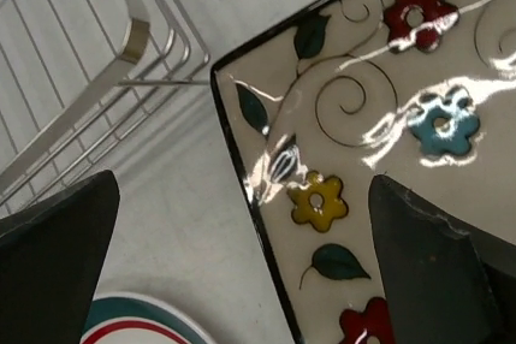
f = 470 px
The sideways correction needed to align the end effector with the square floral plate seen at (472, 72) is 112 millimetres to the right.
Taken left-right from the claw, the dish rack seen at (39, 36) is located 182 millimetres to the left.
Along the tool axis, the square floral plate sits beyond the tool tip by 94 millimetres.
